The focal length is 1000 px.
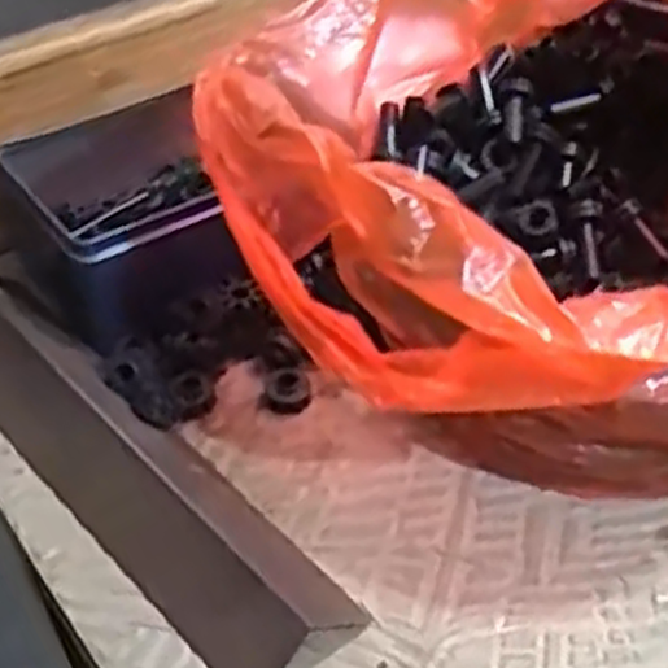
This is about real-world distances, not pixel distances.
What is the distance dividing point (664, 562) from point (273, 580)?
144mm

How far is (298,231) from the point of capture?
0.386m

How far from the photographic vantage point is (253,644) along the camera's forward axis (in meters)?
0.331

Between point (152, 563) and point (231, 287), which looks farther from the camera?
point (231, 287)

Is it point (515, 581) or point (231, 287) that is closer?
point (515, 581)

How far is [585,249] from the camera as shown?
463 mm

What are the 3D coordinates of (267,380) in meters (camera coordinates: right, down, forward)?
(-0.028, 0.020, 0.430)

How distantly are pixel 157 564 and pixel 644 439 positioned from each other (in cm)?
17.9

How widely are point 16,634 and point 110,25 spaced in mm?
1067

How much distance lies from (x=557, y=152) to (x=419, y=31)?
109mm

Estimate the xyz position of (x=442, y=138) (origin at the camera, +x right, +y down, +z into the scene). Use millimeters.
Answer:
(53, -95, 484)

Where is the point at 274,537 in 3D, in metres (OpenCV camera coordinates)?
(-0.021, 0.073, 0.365)

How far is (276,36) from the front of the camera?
39.5 cm

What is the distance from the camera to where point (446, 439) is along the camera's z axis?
40.5cm

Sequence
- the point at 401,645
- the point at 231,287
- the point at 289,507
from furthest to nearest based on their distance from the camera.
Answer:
the point at 231,287, the point at 289,507, the point at 401,645

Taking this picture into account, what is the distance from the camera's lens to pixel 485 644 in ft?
1.123

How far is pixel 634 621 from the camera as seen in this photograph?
1.136 ft

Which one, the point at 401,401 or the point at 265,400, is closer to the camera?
the point at 401,401

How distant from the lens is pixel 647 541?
371 mm

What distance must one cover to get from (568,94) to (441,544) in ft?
0.795

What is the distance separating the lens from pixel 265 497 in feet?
1.291

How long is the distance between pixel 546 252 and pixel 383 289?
0.092 meters

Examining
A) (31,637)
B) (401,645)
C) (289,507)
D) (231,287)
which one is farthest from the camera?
(31,637)
